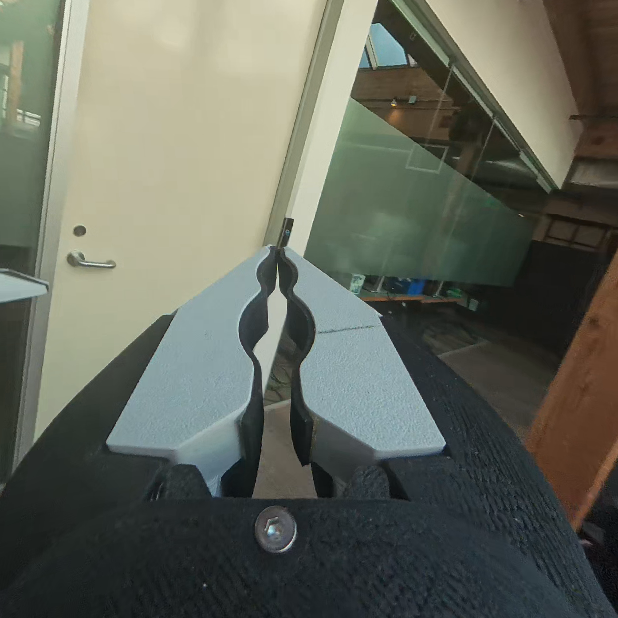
What is the true 3D distance from point (176, 67) to point (72, 332)? Answer in m. Return JSON.
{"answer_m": 1.02}

From this vantage point, how far off is point (410, 133)? Answer in m. Return JSON.
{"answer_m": 2.27}

distance camera point (482, 186)
Answer in m. Return JSON.
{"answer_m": 3.40}

the depth at point (202, 395)? Answer in m. Return JSON.
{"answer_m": 0.07}

Relative to the camera, is point (130, 476) nearer than point (151, 289)? Return JSON.
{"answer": true}

Camera-to-point (72, 332) range? Answer in m. Return JSON.
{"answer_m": 1.26}

How far back from the lens is point (176, 67)? Answer in m. Return JSON.
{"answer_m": 1.14}

